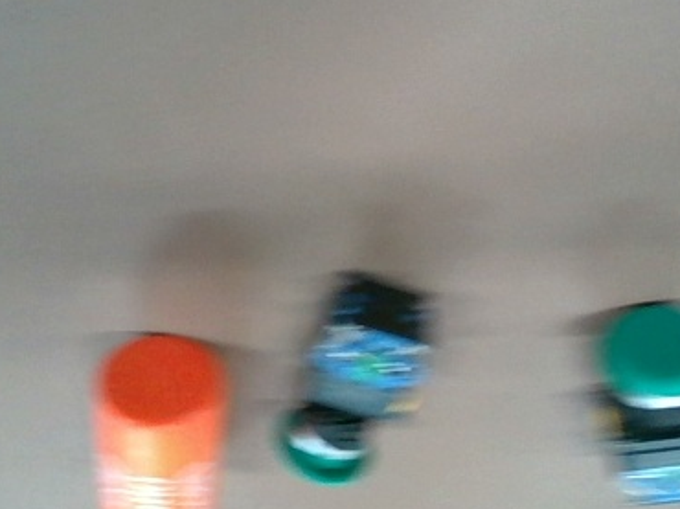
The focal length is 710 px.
How far is the green-capped buttons at 355,368 from me, looking through this camera (millimetres)? Answer in JSON.
=> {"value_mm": 239}
How far does the camera sit from point 460,188 (millimetres)? Answer in JSON.
=> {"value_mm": 227}
Who is nearer to the camera, point 192,346 or point 81,131? Answer in JSON.
=> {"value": "point 81,131"}
Depth to point 125,427, please. In millimetres, please. Answer in JSON.
=> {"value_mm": 244}
Please report the distance between the lens and point 133,368. In millimetres, please. Answer in JSON.
=> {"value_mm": 260}
From this vantage point, how far off is point 146,206 (millimetres)? Answer in JSON.
=> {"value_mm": 240}
Report the depth value at point 201,372. In millimetres, please. Answer in JSON.
=> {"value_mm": 263}
Kindly provide the distance between the green-capped buttons at 355,368 and point 81,131. In millimetres, please. Answer in JSON.
=> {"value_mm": 117}
